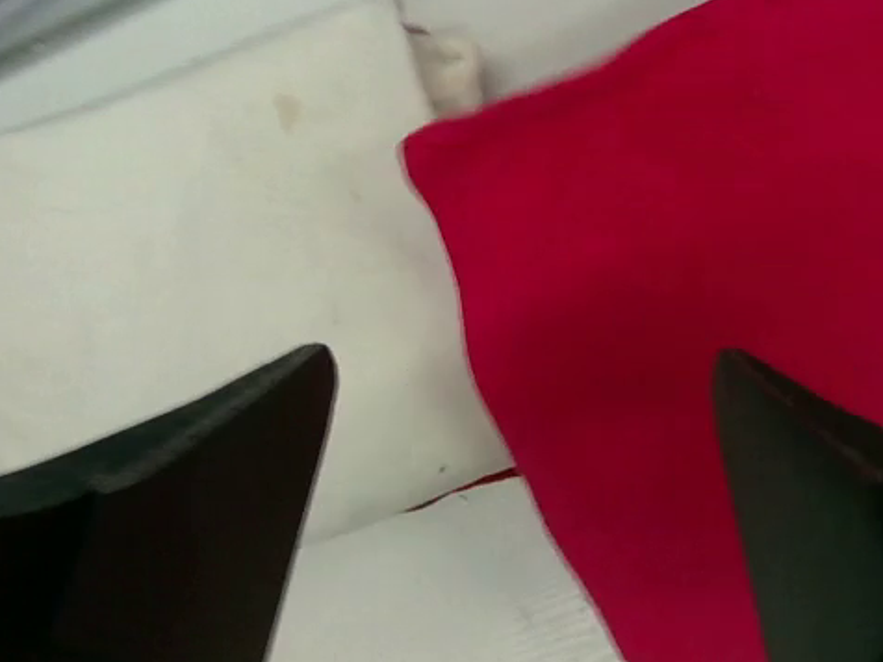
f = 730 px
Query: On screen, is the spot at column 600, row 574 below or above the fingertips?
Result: below
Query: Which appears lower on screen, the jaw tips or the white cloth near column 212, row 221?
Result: the jaw tips
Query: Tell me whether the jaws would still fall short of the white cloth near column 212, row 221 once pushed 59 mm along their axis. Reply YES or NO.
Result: YES
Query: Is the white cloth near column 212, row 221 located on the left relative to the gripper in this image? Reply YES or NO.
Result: YES
